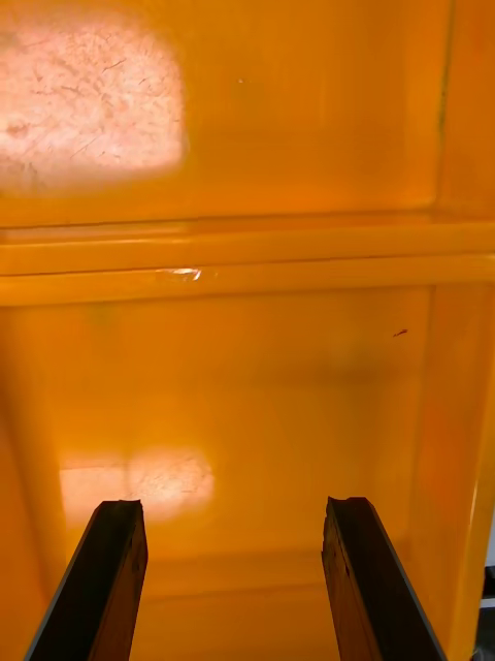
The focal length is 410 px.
| viewer distance to the spot at pixel (23,387) | 27.8 centimetres |
| the spot at pixel (199,394) z distance from camera | 28.6 centimetres |
| distant one of the spot at pixel (338,282), the spot at pixel (129,322) | The spot at pixel (129,322) |
| depth to the spot at pixel (232,450) | 30.1 centimetres |
| measured depth of the spot at pixel (76,406) | 28.4 centimetres |
| the spot at pixel (426,118) camera range | 24.5 centimetres |
